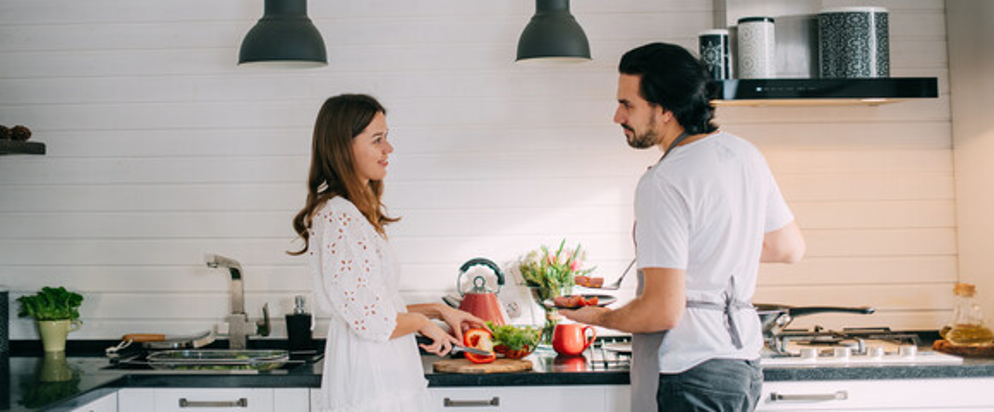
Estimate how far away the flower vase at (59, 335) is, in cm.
365.8
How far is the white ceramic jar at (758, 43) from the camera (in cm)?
335.9
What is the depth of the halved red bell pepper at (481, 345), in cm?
311.9
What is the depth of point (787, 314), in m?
3.29
